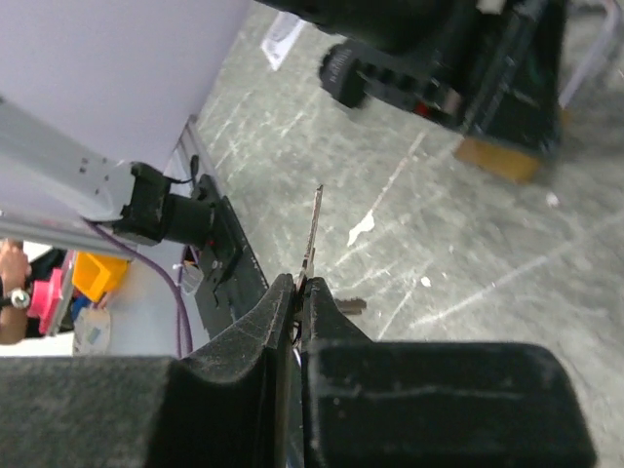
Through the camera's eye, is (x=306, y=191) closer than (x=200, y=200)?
Yes

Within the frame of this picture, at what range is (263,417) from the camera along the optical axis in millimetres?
55

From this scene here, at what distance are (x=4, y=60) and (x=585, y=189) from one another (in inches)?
30.16

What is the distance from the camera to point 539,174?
24.5 cm

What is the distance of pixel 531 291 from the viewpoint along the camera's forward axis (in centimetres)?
23.3

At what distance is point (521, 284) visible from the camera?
0.238 m

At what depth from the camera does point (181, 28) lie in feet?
2.270

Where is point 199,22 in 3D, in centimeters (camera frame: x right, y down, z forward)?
(-18.6, -34.8, 69.6)

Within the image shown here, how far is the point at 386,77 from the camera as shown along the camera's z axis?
8.43 inches

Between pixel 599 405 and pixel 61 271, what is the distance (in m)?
1.558

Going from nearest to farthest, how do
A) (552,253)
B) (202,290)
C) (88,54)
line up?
(552,253) < (202,290) < (88,54)

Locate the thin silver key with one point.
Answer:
(315, 229)

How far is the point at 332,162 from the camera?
0.409 metres

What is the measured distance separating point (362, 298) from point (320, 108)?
0.220 m

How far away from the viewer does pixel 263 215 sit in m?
0.490

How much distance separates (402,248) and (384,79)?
0.137 metres

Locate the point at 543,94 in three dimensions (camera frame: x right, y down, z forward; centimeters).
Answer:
(11.3, -6.8, 20.3)

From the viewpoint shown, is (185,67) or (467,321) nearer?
(467,321)
